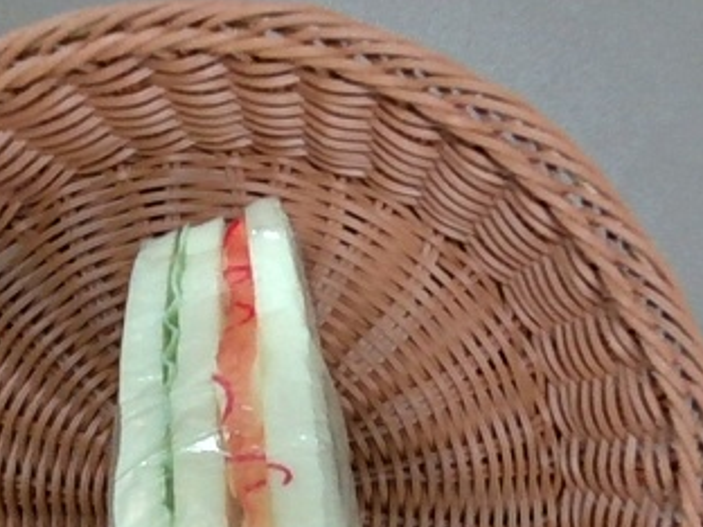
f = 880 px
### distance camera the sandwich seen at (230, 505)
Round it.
The range from the camera to the sandwich seen at (230, 505) is 19cm.

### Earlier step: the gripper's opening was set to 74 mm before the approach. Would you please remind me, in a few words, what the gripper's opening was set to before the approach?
74 mm

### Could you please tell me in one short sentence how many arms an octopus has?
An octopus has eight arms.

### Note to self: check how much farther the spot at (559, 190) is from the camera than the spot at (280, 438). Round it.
With the spot at (280, 438) set to zero depth, the spot at (559, 190) sits at 3cm.

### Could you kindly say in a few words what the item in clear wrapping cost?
Can't tell from the photo

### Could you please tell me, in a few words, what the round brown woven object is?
A wicker basket

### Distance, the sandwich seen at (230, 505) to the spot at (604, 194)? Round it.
The distance of the sandwich seen at (230, 505) from the spot at (604, 194) is about 12cm.

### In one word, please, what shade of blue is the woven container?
Brown

